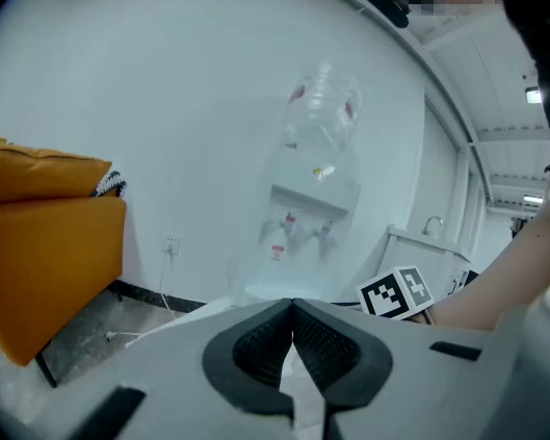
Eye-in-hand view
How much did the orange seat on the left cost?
Can't tell from the photo.
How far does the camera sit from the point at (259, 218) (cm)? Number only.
40.0
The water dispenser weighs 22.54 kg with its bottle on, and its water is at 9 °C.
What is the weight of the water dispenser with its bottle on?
It weighs 22.54 kg with its bottle on.
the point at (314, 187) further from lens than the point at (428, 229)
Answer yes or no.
No
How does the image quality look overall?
Hazy and slightly blurry, with a bluish tint.
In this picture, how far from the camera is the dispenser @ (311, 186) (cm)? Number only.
40.2
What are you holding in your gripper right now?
Nothing that I can see.
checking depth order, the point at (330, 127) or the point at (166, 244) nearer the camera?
point at (330, 127)
